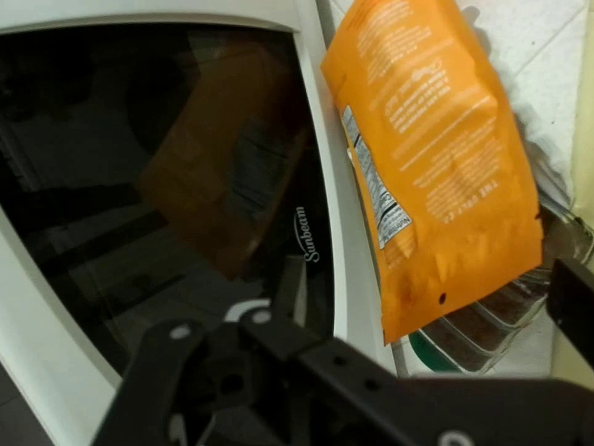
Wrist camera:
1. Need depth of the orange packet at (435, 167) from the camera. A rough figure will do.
Around 216 mm.
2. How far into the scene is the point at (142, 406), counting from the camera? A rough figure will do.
Around 87 mm.
